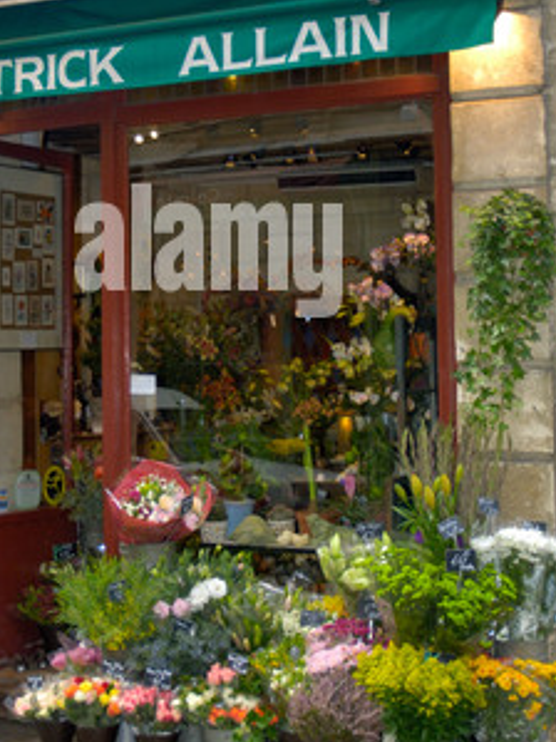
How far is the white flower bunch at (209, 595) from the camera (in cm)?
667.6
